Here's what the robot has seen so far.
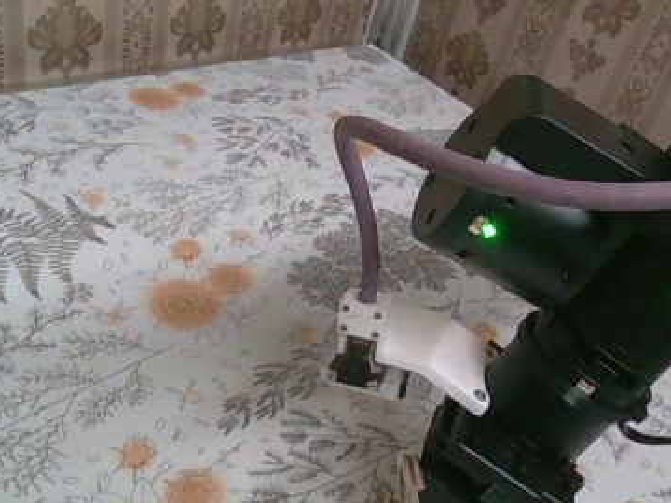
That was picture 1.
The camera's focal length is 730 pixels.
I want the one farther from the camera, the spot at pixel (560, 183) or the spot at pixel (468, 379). spot at pixel (468, 379)
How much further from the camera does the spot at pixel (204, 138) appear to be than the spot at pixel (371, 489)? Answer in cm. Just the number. 24.9
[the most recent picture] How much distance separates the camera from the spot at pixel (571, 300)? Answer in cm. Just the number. 26.7
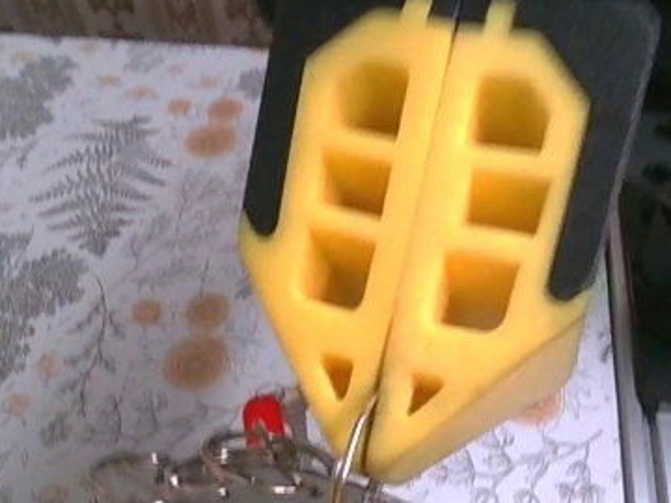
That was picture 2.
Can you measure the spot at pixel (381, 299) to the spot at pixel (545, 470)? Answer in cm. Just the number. 32.6
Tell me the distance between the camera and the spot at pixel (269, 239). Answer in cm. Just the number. 10.5
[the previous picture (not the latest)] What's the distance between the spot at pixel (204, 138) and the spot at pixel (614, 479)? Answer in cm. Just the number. 42.7
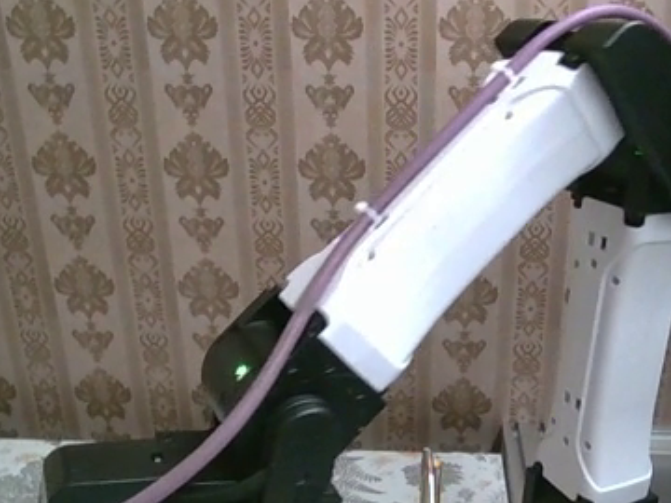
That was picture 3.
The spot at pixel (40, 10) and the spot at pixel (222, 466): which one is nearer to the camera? spot at pixel (222, 466)
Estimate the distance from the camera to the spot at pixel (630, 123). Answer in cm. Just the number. 34.2
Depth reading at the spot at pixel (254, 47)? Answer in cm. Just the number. 73.3
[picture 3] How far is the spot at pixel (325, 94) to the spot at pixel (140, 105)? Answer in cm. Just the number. 18.8
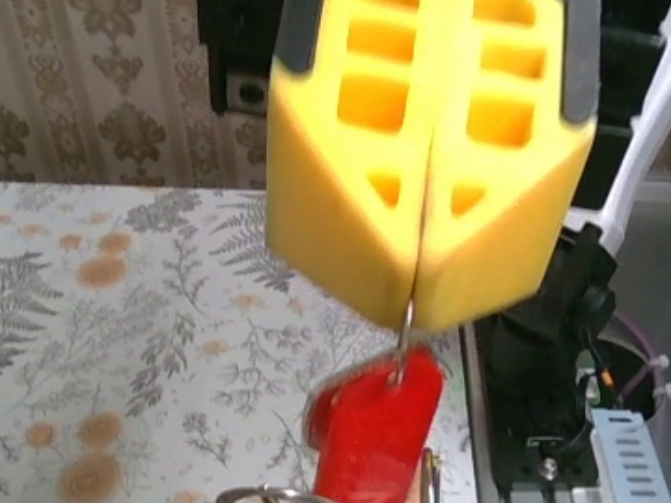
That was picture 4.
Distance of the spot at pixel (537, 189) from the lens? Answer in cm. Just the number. 10.6
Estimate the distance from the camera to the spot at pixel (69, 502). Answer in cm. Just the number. 46.9
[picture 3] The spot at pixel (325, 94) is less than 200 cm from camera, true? Yep.
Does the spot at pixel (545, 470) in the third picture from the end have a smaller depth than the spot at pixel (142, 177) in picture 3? Yep.
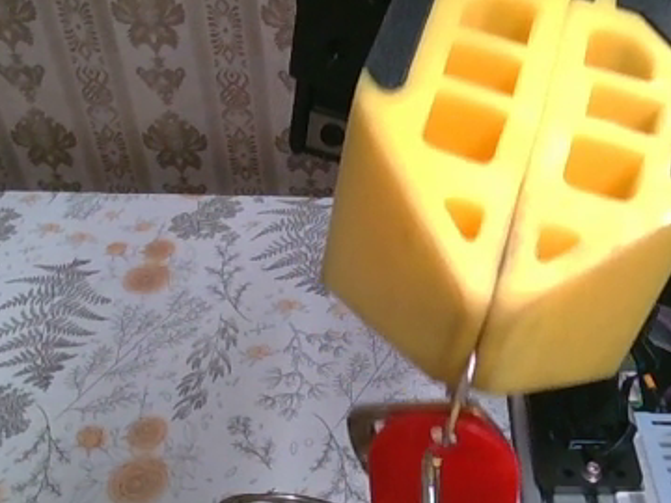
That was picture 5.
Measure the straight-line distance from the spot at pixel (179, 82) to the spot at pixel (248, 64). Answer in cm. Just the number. 7.6
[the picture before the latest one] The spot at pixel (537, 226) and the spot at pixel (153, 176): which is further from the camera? spot at pixel (153, 176)
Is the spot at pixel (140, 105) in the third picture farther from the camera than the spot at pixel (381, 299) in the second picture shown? Yep.
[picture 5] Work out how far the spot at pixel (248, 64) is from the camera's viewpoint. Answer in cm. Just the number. 74.5
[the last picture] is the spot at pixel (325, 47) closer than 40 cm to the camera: Yep.
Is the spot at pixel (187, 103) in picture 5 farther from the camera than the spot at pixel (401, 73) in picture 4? Yep.
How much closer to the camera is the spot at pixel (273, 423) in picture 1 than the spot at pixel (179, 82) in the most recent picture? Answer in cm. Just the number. 35.1
